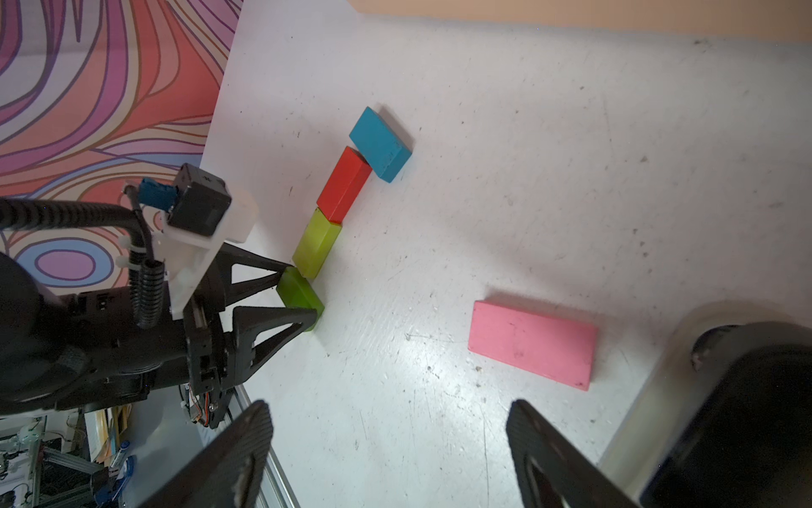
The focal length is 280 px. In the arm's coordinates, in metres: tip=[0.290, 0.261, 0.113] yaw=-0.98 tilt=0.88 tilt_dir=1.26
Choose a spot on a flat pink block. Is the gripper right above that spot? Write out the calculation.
Flat pink block: pixel (532, 349)
Where the gripper would land: (495, 368)
Offset right in the picture: about 0.025 m
Offset up in the picture: about 0.014 m
Picture right, in the arm's axes = (cos(yaw), sin(yaw)) = (cos(-0.98), sin(-0.98)) = (0.557, -0.830)
Picture up, in the arm's axes = (-sin(yaw), cos(yaw)) = (0.830, 0.557)
Move = offset right * picture right + offset up * picture up = 0.025 * (0.557, -0.830) + 0.014 * (0.830, 0.557) = (0.026, -0.013) m
Goal = tip + move = (0.290, 0.261) + (0.026, -0.013) = (0.316, 0.248) m
Length of the move = sqrt(0.026^2 + (-0.013)^2) = 0.029 m
Lined up (within 0.02 m)? 0.029 >= 0.02, so no
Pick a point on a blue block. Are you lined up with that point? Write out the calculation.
Blue block: pixel (379, 145)
Where the gripper would land: (495, 368)
Offset right in the picture: about -0.080 m
Offset up in the picture: about 0.157 m
Picture right, in the arm's axes = (cos(yaw), sin(yaw)) = (cos(-0.98), sin(-0.98)) = (0.557, -0.830)
Picture up, in the arm's axes = (-sin(yaw), cos(yaw)) = (0.830, 0.557)
Move = offset right * picture right + offset up * picture up = -0.080 * (0.557, -0.830) + 0.157 * (0.830, 0.557) = (0.086, 0.154) m
Goal = tip + move = (0.290, 0.261) + (0.086, 0.154) = (0.376, 0.415) m
Length of the move = sqrt(0.086^2 + 0.154^2) = 0.176 m
Lined up (within 0.02 m)? 0.176 >= 0.02, so no
